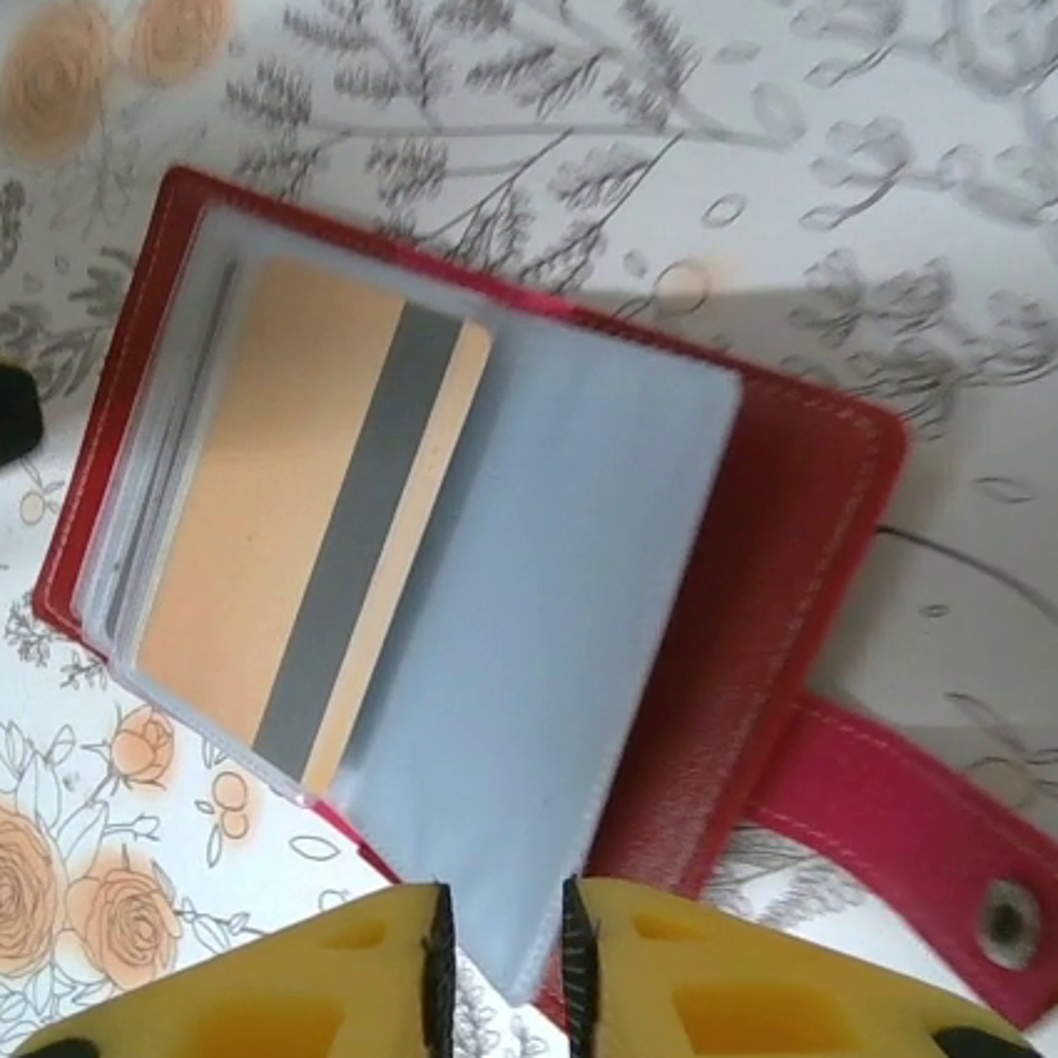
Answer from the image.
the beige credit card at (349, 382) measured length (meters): 0.086
